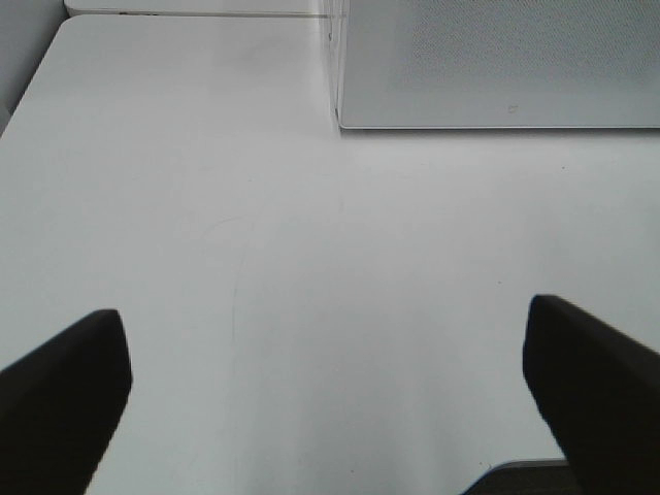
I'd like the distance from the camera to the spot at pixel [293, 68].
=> 61.8 cm.
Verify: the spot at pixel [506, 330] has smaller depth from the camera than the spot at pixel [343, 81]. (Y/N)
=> Y.
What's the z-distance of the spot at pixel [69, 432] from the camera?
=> 9.6 cm.
